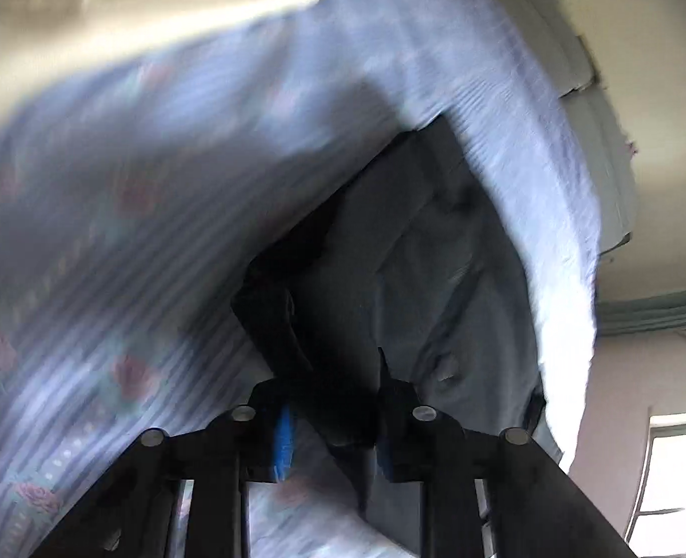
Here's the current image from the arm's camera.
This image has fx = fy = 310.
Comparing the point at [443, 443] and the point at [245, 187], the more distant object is the point at [245, 187].
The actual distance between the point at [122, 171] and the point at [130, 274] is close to 4.3 centimetres.
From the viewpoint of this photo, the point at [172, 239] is 10.7 centimetres away.
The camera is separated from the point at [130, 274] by 9.5 centimetres.
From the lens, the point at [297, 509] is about 12.2 centimetres away.
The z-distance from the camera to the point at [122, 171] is 9.4 centimetres.
